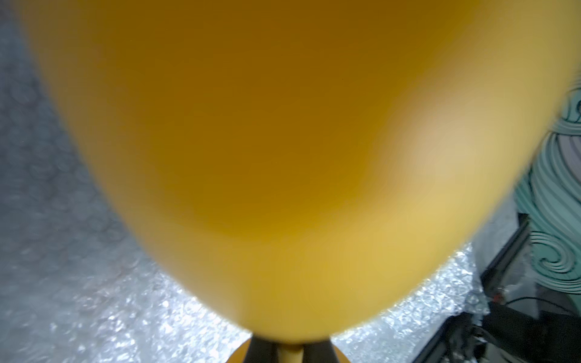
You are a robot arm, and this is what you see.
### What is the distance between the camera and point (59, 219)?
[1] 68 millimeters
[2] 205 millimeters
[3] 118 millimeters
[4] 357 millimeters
3

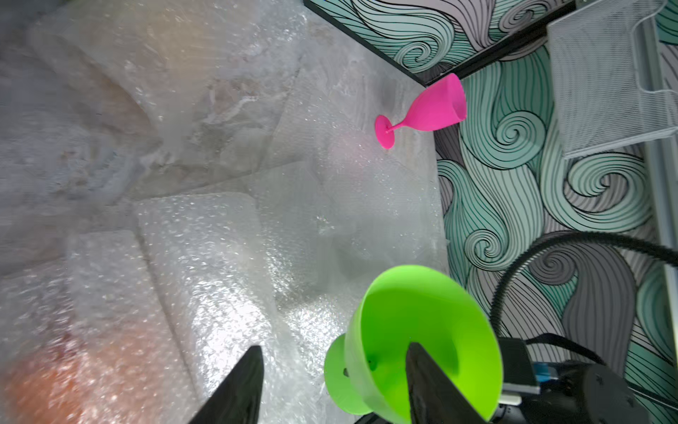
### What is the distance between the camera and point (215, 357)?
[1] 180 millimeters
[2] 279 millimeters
2

